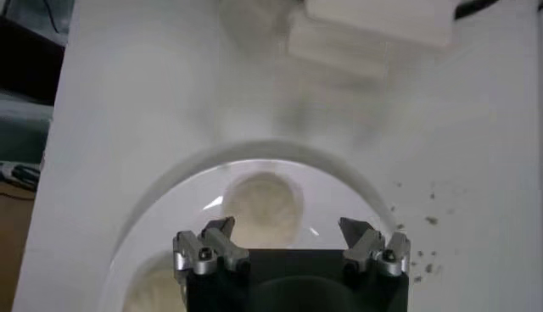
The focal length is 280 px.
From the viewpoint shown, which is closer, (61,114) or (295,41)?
(295,41)

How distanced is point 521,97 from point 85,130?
0.530 metres

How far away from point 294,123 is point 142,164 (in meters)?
0.176

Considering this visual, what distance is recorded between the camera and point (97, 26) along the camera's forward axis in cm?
32.2

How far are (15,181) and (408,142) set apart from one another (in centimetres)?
98.7

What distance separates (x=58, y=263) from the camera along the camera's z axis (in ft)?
0.951

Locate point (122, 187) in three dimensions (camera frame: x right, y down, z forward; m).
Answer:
(-0.165, 0.031, 0.304)

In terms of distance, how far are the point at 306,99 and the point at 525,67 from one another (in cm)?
29.4

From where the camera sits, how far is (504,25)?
368 millimetres

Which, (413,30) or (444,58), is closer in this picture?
(413,30)

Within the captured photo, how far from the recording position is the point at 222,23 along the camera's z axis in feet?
1.097

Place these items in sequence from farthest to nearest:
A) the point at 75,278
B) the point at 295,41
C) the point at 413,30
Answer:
the point at 75,278 → the point at 295,41 → the point at 413,30

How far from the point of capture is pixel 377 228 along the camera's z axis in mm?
308

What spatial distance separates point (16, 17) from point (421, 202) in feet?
3.962

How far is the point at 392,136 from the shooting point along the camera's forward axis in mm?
337

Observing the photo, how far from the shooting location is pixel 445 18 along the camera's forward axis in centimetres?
14.7

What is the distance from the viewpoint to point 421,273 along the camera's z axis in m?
0.323

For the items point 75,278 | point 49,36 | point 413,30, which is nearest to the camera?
point 413,30

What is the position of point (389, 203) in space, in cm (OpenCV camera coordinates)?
(13.4, 5.2, 32.8)

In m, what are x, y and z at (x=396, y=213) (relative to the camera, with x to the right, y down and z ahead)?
(0.143, 0.063, 0.328)

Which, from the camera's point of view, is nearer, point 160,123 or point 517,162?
point 160,123

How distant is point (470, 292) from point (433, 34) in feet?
1.046

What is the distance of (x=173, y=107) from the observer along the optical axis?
31.8 cm
